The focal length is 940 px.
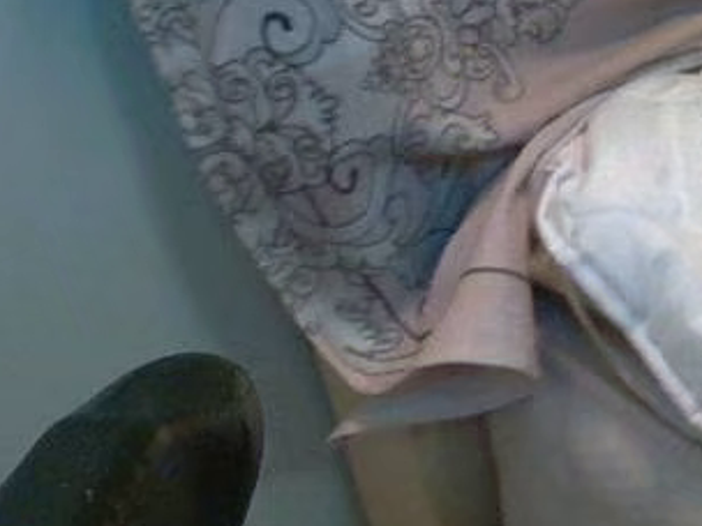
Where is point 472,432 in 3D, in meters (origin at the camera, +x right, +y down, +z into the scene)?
(0.080, 0.111, 0.607)

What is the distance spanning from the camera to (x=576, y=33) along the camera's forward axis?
535 millimetres

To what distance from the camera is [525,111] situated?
1.703 ft

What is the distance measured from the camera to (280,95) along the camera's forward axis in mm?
481

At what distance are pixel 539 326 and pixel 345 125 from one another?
0.142 metres

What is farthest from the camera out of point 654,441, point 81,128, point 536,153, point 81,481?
point 81,128

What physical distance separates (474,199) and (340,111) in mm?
92

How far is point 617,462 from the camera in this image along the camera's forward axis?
18.23 inches

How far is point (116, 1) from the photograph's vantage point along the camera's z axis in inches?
21.80

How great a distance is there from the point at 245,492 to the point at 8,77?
19.35 inches

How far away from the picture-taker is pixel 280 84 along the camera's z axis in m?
0.479

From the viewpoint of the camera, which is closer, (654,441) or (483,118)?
(654,441)

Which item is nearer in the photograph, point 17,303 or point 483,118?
point 483,118

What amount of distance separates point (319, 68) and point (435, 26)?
67 millimetres

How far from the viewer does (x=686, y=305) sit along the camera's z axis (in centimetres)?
40.2

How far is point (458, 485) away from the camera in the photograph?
2.118ft

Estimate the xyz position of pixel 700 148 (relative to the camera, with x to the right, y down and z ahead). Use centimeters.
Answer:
(17.8, -5.9, 46.1)

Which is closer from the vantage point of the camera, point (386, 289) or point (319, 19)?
point (319, 19)

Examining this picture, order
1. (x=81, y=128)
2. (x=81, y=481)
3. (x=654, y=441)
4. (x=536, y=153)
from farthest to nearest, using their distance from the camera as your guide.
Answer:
(x=81, y=128), (x=536, y=153), (x=654, y=441), (x=81, y=481)

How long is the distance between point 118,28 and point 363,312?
0.214 meters

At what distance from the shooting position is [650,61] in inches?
21.71

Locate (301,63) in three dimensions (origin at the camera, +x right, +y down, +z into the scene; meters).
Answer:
(-0.023, -0.098, 0.471)

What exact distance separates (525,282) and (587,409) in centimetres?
7.3
